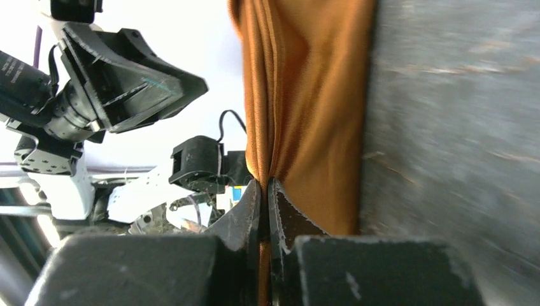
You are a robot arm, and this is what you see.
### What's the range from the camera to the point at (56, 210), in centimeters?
~46.6 cm.

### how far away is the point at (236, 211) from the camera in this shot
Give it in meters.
~0.098 m.

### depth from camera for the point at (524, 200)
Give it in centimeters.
~7.5 cm.

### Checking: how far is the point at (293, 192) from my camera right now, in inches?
~5.8 in.

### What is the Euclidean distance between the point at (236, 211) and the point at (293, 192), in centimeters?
~5.6 cm.

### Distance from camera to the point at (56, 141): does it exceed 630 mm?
Nope.

